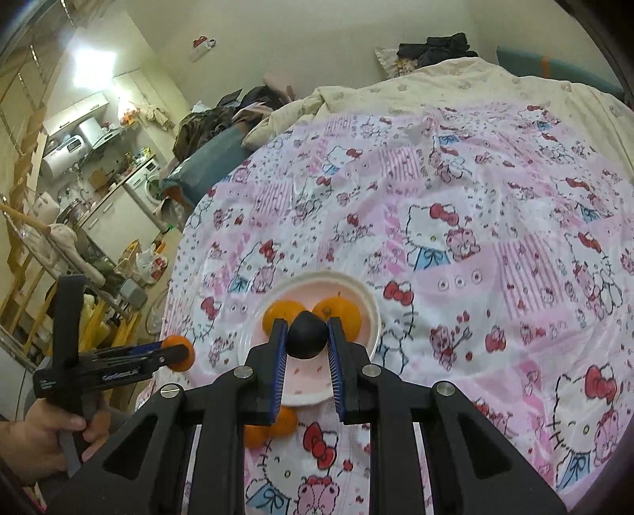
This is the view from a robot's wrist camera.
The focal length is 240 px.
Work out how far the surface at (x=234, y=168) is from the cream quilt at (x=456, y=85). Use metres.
0.971 m

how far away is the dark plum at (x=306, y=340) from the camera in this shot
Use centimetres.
11.2 cm

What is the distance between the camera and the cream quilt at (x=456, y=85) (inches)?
26.5 in

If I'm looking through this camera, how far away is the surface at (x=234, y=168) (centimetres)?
75.3 cm

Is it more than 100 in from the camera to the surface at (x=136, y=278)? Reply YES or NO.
NO

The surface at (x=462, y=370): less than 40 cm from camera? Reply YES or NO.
YES

